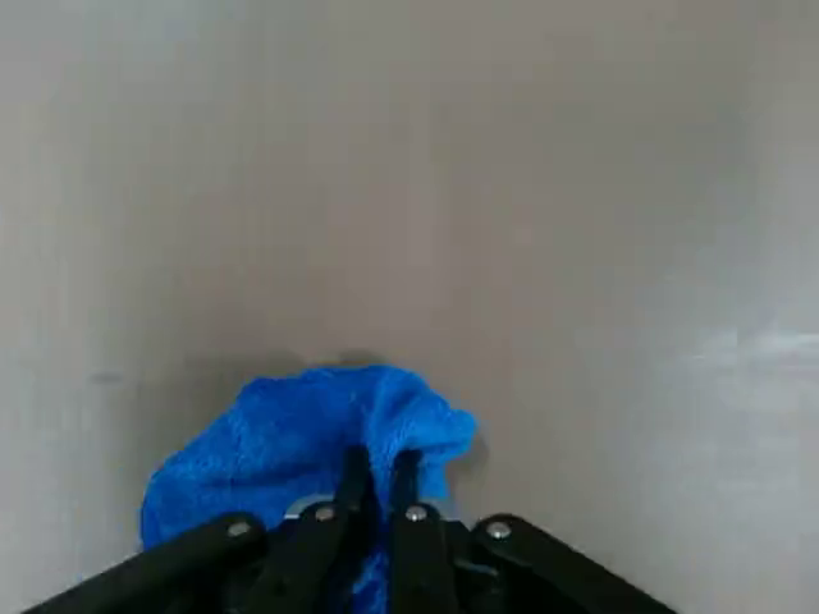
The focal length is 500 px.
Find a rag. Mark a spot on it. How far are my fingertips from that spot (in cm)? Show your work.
Where the fingertips would meet: pixel (385, 475), depth ~ 15.6 cm
Rag: pixel (307, 434), depth ~ 14.9 cm
Ahead = object depth - fingertip depth = 14.9 - 15.6 = -0.7 cm
Right of the fingertips ~ -2.3 cm
Down from the fingertips ~ -1.4 cm
Total distance = sqrt(ahead**2 + right**2 + down**2) = sqrt((-0.7)**2 + (-2.3)**2 + (-1.4)**2) = 2.8 cm
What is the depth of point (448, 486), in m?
0.17
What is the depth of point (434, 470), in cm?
14.8
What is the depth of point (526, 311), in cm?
17.3
